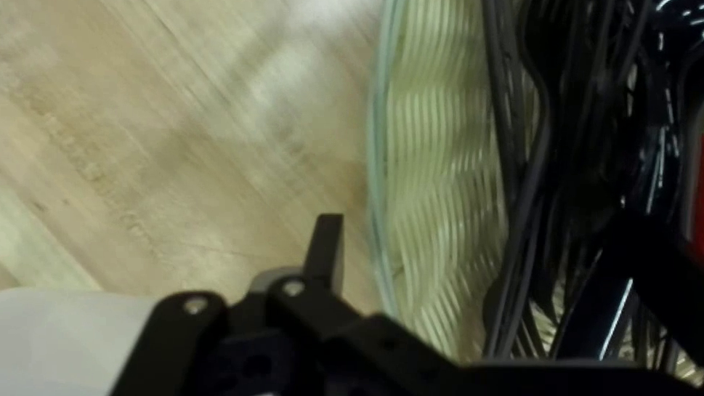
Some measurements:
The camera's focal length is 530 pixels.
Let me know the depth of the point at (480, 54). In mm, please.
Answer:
188 millimeters.
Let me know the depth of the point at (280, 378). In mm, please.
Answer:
117 millimeters.
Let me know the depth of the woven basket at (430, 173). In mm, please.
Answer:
195 millimeters.
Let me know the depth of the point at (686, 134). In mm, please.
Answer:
149 millimeters.
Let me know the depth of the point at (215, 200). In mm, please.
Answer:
213 millimeters.
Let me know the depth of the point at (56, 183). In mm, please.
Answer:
217 millimeters.
